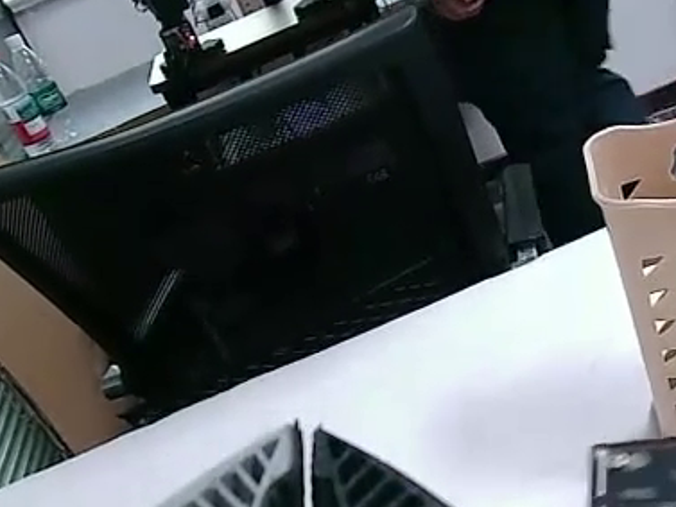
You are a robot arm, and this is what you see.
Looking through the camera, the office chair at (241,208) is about 782 mm away.
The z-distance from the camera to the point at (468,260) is 833 mm.
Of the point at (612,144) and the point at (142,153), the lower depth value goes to the point at (612,144).
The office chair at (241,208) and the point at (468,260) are 238 mm apart.
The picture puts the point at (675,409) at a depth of 354 mm.
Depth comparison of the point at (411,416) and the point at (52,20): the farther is the point at (52,20).
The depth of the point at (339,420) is 489 mm.
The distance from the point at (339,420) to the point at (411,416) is 48 mm.
